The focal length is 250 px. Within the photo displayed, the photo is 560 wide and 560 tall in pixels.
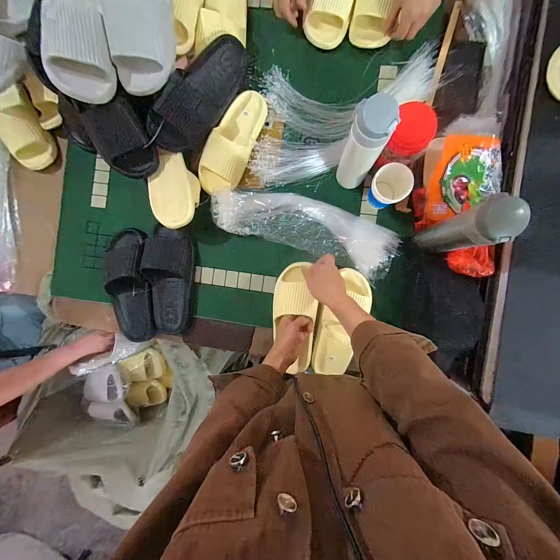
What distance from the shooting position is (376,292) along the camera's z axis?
61.8 cm

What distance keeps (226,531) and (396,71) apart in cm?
82.6

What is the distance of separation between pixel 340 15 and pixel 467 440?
2.657 ft

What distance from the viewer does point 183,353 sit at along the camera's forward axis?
28.05 inches

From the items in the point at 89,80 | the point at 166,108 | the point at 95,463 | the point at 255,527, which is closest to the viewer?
the point at 255,527

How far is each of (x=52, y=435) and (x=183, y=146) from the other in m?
0.899

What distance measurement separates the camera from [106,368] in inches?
30.29

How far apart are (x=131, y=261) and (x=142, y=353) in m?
0.373

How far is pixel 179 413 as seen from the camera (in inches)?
26.91

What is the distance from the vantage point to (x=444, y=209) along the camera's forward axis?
500 millimetres

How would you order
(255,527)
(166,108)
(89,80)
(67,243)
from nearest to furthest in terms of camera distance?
(255,527)
(89,80)
(166,108)
(67,243)

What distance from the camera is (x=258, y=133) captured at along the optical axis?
23.43 inches

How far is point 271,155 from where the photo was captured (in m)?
0.584

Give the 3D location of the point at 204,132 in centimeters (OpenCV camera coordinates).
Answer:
(-17.2, -33.4, 57.0)

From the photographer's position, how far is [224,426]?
306mm

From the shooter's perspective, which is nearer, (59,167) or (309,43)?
(309,43)

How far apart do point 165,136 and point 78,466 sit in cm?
98.3

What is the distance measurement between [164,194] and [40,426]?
776 millimetres

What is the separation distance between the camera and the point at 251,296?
0.616 metres

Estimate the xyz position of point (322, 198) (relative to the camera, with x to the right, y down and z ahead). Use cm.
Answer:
(10.1, -19.4, 60.1)

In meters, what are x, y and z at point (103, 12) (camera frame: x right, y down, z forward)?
(-0.317, -0.480, 0.452)

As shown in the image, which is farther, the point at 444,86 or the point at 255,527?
the point at 444,86

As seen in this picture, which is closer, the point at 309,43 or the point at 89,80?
the point at 89,80
